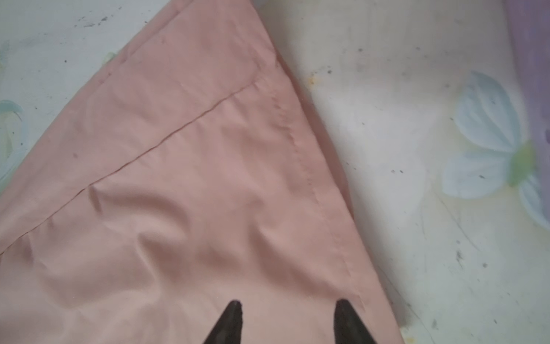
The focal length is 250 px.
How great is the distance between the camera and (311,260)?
0.665 ft

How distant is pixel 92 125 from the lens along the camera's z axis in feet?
0.751

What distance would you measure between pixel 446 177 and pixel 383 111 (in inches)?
2.58

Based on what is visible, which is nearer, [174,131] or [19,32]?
[174,131]

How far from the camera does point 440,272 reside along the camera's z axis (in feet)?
0.606

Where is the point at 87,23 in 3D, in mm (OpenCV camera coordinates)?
(-203, -152, 280)

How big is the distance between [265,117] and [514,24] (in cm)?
17.7

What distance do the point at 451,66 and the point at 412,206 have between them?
101 mm

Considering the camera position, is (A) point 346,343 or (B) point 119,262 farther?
(B) point 119,262

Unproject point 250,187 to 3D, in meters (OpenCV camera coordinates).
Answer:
(-0.019, 0.013, 0.207)

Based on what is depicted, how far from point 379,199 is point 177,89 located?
0.187 meters

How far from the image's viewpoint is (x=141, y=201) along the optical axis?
9.14 inches

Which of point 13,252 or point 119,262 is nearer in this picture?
point 119,262

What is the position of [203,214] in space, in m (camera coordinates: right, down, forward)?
(-0.062, 0.035, 0.219)

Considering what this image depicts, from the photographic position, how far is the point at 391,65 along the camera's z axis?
0.185m

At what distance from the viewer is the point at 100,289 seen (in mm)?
247

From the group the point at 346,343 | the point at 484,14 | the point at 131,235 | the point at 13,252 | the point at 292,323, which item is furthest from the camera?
the point at 13,252

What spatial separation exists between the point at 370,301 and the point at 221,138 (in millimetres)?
174

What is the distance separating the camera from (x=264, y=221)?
20.7 cm

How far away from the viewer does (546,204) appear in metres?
0.153

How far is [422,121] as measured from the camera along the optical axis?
18.1 cm

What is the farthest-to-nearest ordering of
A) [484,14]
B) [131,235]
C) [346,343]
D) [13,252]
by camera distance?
[13,252] → [131,235] → [484,14] → [346,343]

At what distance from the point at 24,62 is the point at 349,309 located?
0.436 meters
